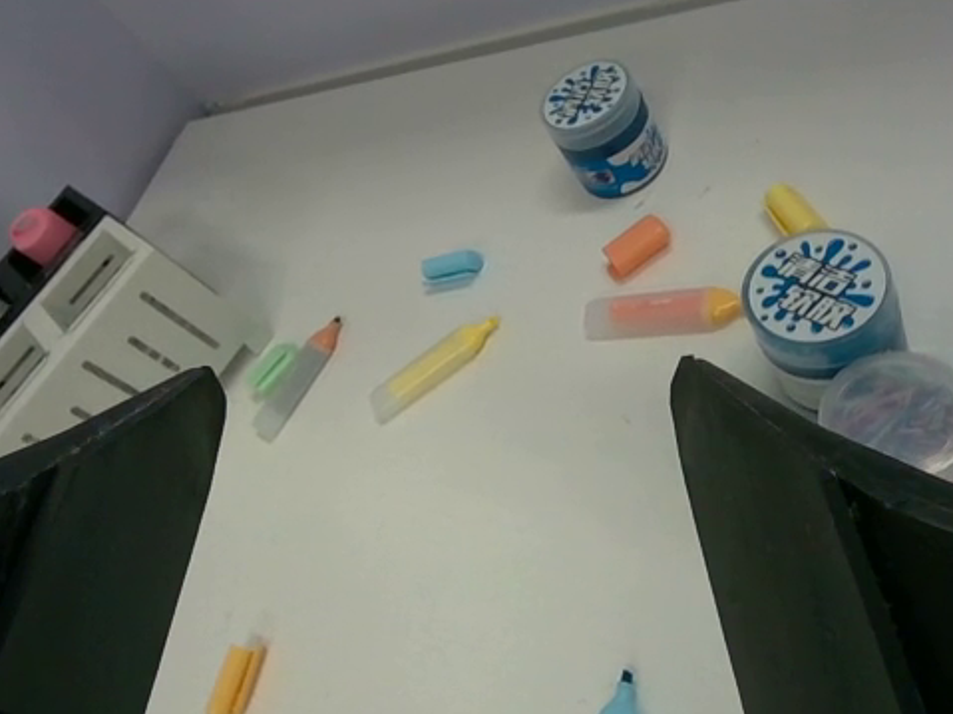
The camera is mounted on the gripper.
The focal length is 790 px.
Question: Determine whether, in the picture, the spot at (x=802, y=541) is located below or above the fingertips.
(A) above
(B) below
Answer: (B)

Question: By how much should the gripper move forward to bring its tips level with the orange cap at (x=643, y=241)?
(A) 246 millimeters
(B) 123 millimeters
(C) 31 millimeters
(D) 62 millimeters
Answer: (A)

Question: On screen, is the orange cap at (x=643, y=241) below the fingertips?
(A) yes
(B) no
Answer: (B)

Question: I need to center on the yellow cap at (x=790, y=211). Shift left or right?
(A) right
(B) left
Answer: (A)

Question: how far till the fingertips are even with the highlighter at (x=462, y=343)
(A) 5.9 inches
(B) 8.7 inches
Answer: (B)

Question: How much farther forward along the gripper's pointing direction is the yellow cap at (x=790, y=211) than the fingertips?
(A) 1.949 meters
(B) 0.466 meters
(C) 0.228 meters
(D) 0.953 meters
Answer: (C)

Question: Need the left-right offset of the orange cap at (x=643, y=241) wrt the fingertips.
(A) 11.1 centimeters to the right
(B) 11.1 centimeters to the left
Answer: (A)

